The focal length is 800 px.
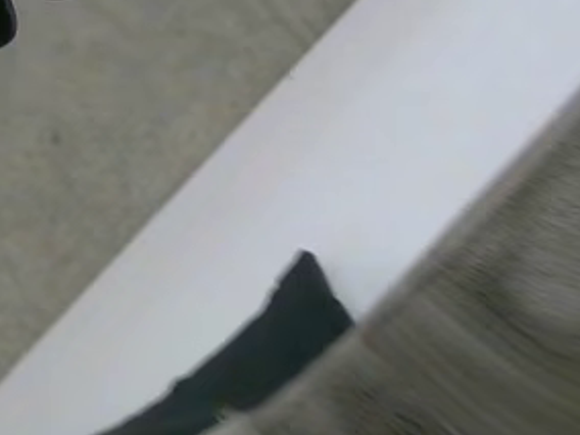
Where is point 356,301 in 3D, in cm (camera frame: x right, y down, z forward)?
(2.9, 3.6, 34.6)

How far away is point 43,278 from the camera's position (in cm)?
64.5

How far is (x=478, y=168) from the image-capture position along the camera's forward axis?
35.2 cm

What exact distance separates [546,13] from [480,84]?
0.166 feet

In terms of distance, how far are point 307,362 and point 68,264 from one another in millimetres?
378

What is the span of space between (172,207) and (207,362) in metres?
0.286

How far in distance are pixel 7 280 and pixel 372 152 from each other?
0.343 meters

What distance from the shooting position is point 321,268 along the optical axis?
369mm

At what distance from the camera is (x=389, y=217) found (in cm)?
37.5

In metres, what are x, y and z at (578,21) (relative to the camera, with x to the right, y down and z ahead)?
(0.138, -0.093, 0.380)

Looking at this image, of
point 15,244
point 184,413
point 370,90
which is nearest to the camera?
point 184,413

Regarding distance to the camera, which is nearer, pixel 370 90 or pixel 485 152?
pixel 485 152

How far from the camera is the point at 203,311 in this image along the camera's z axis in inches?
17.94

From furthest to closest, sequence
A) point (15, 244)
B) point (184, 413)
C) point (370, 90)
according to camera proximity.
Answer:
1. point (15, 244)
2. point (370, 90)
3. point (184, 413)

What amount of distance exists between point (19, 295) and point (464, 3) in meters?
0.405

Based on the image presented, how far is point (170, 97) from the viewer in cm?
65.5

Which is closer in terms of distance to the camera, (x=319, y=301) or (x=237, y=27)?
(x=319, y=301)

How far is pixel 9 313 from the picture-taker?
0.639 meters

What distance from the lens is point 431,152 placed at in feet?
1.287

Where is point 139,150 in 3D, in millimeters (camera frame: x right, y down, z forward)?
(-122, -55, 653)

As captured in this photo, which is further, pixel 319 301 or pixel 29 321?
pixel 29 321

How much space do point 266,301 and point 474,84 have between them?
155 mm

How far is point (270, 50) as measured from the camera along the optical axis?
2.223 ft
